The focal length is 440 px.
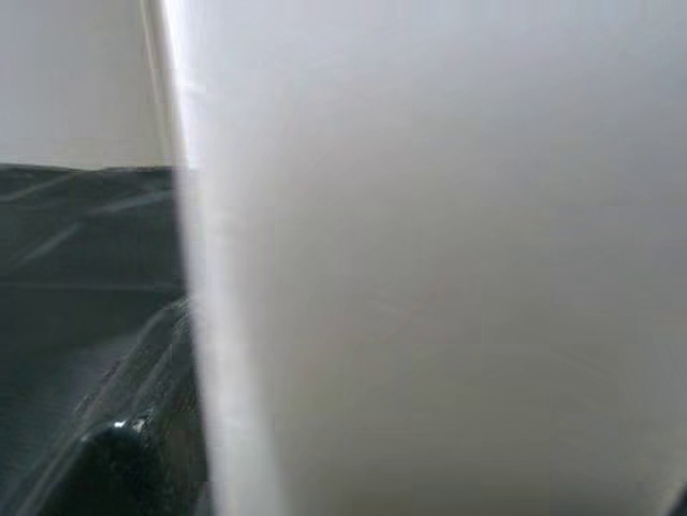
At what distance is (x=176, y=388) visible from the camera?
6.1 centimetres

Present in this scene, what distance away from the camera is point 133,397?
0.06m

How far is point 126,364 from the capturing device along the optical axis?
62 mm

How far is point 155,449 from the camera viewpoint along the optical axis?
0.06 m

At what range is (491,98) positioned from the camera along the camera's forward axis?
0.189ft

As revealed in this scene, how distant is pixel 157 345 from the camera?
0.07m

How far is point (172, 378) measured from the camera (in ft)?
0.20

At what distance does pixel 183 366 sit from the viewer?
0.06 metres

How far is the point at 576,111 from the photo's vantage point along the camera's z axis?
0.06 m
